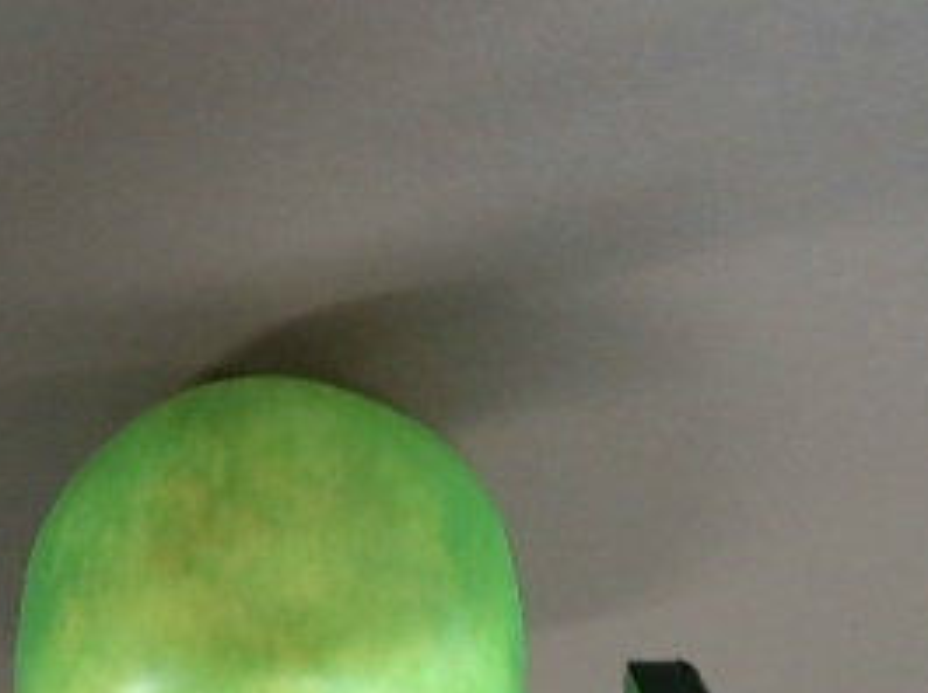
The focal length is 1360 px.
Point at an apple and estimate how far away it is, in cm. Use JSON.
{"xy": [274, 631], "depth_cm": 18.6}
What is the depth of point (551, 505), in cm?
25.0
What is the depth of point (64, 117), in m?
0.21
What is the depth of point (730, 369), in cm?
23.7
